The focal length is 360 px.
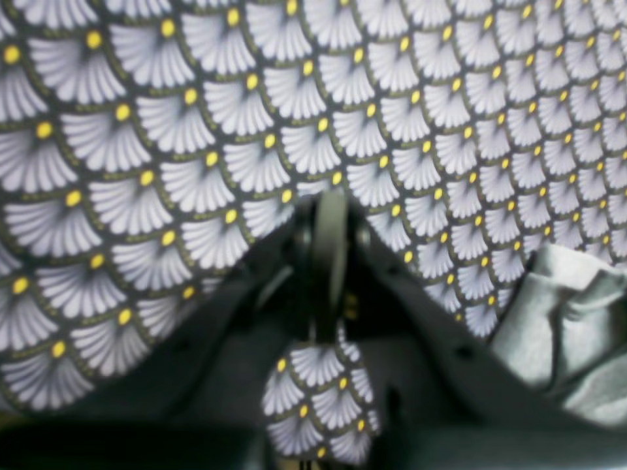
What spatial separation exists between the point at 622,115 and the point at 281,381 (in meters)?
0.297

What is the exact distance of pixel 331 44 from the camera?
177mm

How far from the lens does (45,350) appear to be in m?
0.147

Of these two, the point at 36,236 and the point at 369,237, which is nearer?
the point at 369,237

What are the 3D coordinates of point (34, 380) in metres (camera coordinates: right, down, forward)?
(-0.115, 0.060, 0.147)

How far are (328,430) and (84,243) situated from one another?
0.155 metres

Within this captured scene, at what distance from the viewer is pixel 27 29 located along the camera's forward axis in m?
0.135

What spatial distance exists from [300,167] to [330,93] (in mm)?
41

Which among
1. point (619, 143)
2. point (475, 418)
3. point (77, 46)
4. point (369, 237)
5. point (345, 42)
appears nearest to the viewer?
point (475, 418)

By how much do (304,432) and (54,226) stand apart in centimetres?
15.6

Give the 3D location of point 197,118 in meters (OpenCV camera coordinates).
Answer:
(-0.052, -0.052, 0.161)

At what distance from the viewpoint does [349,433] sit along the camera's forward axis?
0.200 m

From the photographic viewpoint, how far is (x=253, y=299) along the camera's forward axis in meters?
0.078

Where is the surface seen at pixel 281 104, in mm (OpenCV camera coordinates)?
(-15, -63, 173)

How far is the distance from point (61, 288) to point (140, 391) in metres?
0.122

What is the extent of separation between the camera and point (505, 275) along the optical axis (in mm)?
229

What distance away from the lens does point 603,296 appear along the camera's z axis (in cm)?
22.8

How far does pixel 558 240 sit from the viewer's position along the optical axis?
24.2 cm

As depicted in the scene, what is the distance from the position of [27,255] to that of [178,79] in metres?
0.095

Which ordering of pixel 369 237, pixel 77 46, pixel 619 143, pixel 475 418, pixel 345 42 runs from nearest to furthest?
1. pixel 475 418
2. pixel 369 237
3. pixel 77 46
4. pixel 345 42
5. pixel 619 143

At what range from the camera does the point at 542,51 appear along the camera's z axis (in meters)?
0.220

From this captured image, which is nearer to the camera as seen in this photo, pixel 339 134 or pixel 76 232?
pixel 76 232
